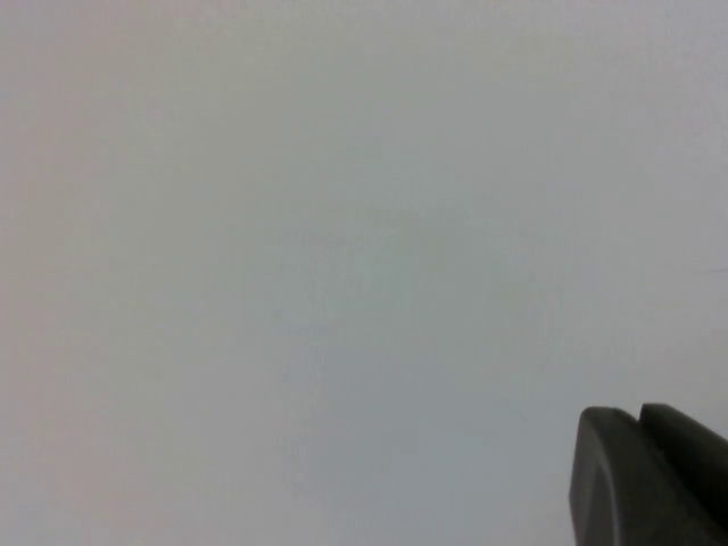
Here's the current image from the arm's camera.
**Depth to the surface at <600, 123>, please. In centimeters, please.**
Approx. 45 centimeters

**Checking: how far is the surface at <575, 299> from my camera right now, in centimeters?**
Approx. 46 centimeters

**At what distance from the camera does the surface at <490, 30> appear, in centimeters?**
Approx. 44 centimeters

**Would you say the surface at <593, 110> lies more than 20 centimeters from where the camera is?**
Yes

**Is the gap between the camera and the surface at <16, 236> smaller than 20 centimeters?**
No

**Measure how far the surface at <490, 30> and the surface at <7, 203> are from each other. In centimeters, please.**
Approx. 33 centimeters

